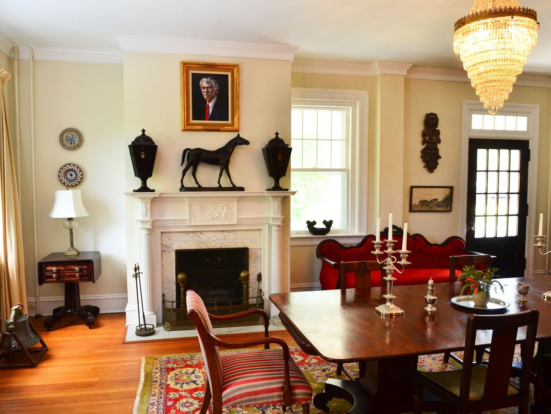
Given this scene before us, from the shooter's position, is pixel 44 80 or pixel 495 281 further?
pixel 44 80

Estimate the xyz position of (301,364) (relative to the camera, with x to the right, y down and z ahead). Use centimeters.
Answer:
(21, 123, 341)

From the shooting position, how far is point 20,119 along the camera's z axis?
4521 millimetres

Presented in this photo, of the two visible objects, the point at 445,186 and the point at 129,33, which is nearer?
the point at 129,33

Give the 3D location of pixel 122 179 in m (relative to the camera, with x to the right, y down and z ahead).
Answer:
(-1.69, -0.30, 4.80)

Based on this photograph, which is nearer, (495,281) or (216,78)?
(495,281)

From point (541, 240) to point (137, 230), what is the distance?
3.48 m

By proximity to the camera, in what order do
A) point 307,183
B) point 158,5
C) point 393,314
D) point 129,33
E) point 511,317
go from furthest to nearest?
1. point 307,183
2. point 129,33
3. point 158,5
4. point 393,314
5. point 511,317

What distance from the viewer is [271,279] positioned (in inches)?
180

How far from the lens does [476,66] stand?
2.69m

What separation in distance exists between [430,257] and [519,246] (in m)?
1.50

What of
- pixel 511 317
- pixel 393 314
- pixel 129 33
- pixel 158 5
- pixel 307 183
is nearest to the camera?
pixel 511 317

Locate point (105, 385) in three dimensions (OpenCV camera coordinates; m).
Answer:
(-1.21, 1.27, 3.09)

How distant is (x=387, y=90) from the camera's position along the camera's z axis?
5.26m

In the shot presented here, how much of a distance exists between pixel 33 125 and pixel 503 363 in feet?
15.3

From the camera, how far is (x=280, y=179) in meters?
4.58

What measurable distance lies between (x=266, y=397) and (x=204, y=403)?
451mm

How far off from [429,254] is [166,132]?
3.42 m

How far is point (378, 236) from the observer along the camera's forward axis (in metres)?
2.43

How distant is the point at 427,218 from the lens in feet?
18.4

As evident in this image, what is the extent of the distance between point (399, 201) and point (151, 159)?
2996 millimetres

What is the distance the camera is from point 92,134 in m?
4.70

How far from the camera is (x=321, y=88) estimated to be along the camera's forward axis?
204 inches
